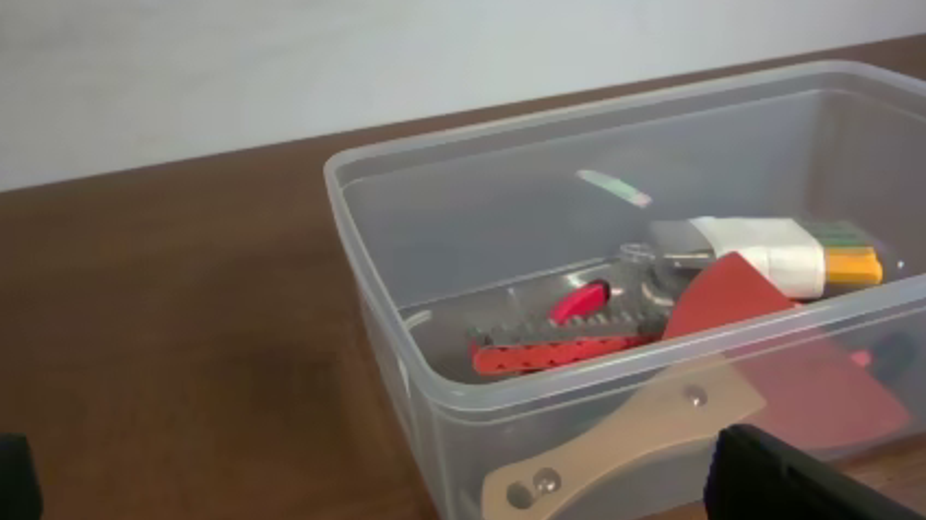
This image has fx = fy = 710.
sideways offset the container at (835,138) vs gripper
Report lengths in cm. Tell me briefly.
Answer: Looks like 26.7 centimeters right.
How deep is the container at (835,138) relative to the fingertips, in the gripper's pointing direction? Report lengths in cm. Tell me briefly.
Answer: About 32.0 centimeters along the axis.
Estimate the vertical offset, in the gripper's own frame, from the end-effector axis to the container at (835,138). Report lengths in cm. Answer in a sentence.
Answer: Go 6.9 centimeters down.
